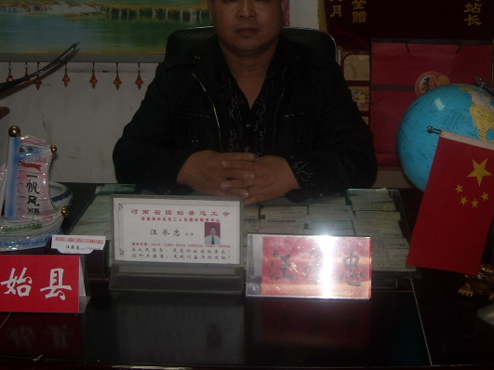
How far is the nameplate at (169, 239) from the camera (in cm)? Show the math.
Edges: (112, 244), (242, 244)
Actual span ~ 21.9 cm
Span in pixels = 242 - 112 = 130 px
Focal length ~ 960 px
Depth = focal length * actual span / span in pixels = 960 * 21.9 / 130 = 161.7 cm
